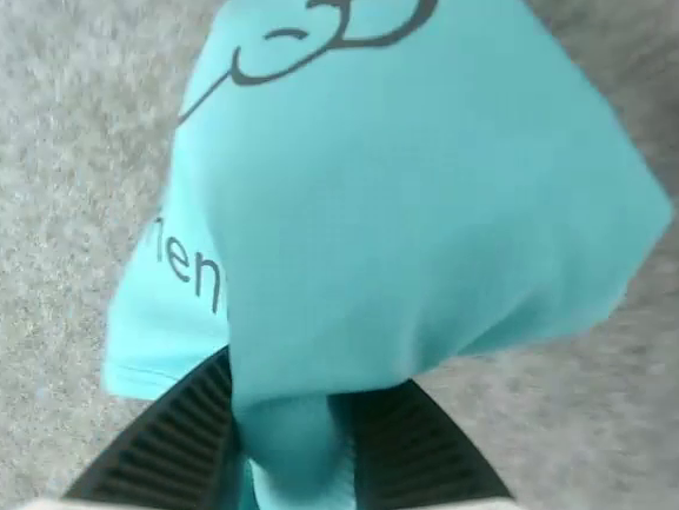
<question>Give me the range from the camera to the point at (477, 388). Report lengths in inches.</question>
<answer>About 7.6 in.</answer>
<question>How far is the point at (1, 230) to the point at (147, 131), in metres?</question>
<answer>About 0.086 m.</answer>
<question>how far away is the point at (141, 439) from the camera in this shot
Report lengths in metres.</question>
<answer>About 0.091 m.</answer>
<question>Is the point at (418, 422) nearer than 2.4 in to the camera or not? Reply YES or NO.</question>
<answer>NO.</answer>
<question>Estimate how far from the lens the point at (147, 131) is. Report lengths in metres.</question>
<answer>About 0.204 m.</answer>
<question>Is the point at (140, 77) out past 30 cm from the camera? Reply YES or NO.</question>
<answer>NO.</answer>
